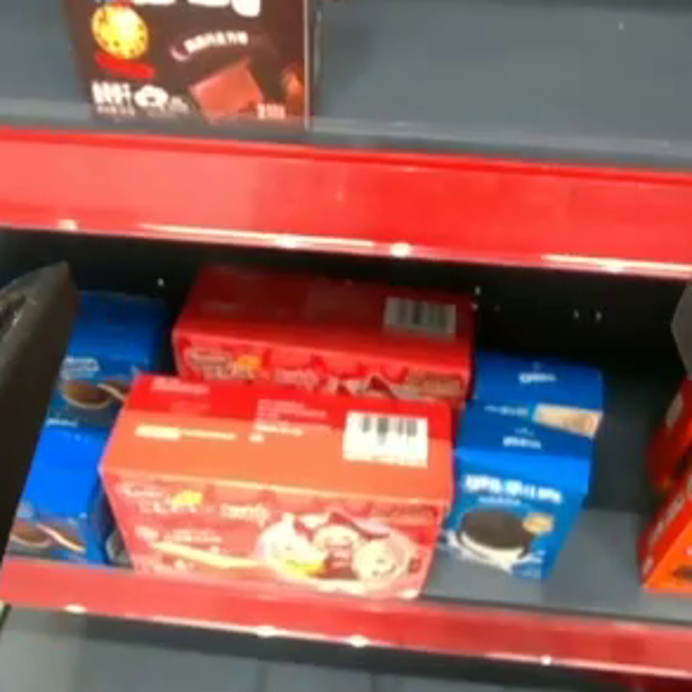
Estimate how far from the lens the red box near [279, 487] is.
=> Its depth is about 503 mm.
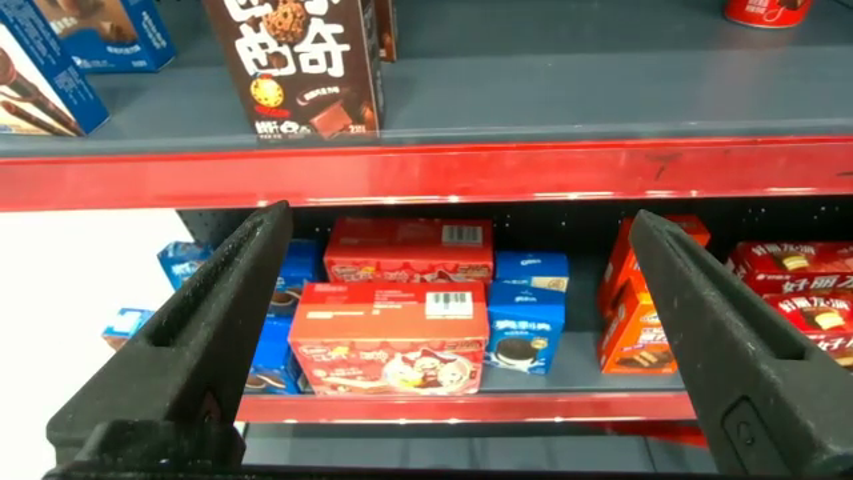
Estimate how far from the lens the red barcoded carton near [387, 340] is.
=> Its depth is about 501 mm.
